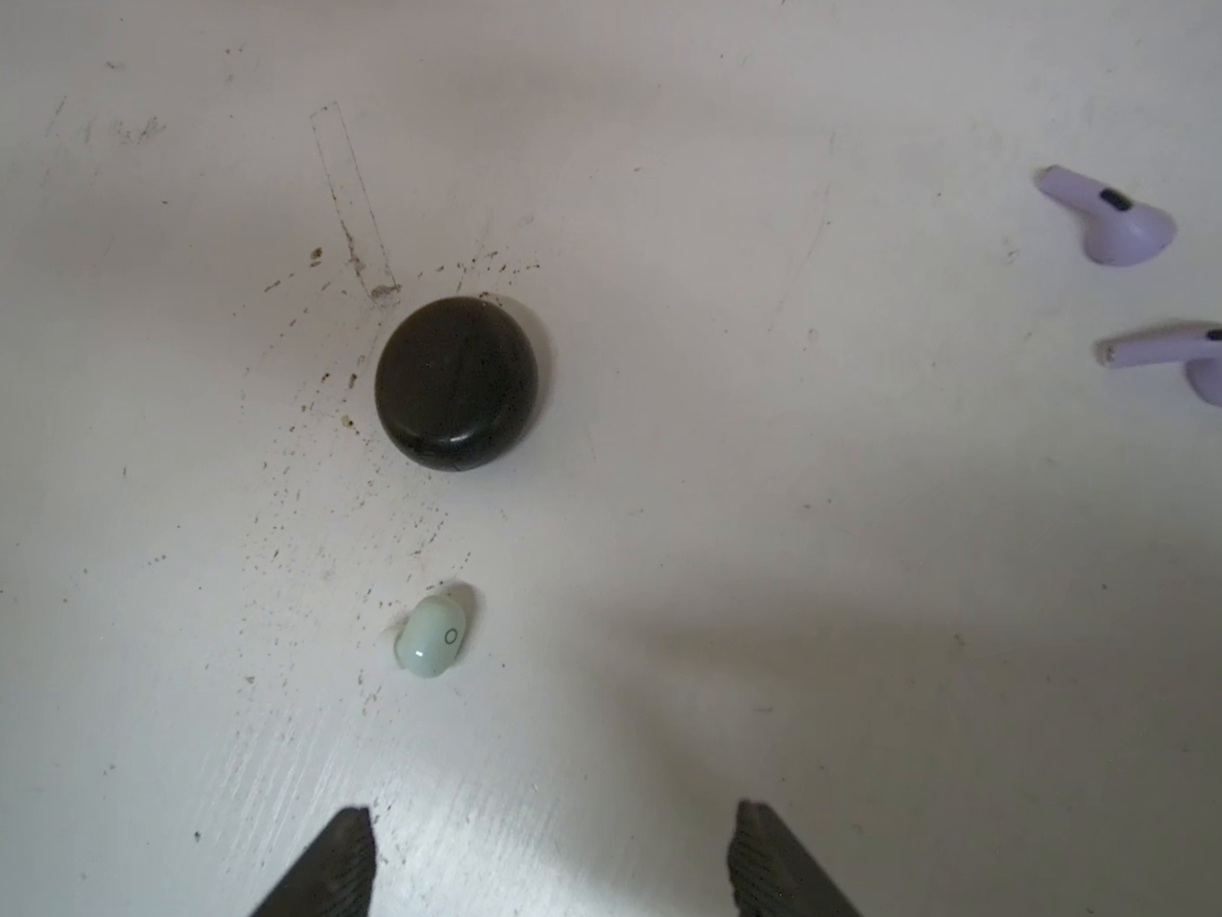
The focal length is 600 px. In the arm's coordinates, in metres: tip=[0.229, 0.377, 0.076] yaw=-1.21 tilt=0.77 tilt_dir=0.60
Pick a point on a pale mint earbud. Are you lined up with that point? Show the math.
Pale mint earbud: pixel (427, 645)
Where the gripper would land if lowered vertically: (603, 774)
Gap right in the image ≈ -0.047 m
Gap up in the image ≈ 0.032 m
Image right, in the arm's axes = (cos(yaw), sin(yaw)) = (cos(-1.21), sin(-1.21)) = (0.353, -0.936)
Image up, in the arm's axes = (-sin(yaw), cos(yaw)) = (0.936, 0.353)
Move = gap right × image right + gap up × image up = -0.047 × (0.353, -0.936) + 0.032 × (0.936, 0.353) = (0.013, 0.055) m
Target = tip + move = (0.229, 0.377) + (0.013, 0.055) = (0.242, 0.432) m
Length of the move = √(0.013² + 0.055²) = 0.057 m
Lined up (within 0.02 m)? 0.057 ≥ 0.02, so no
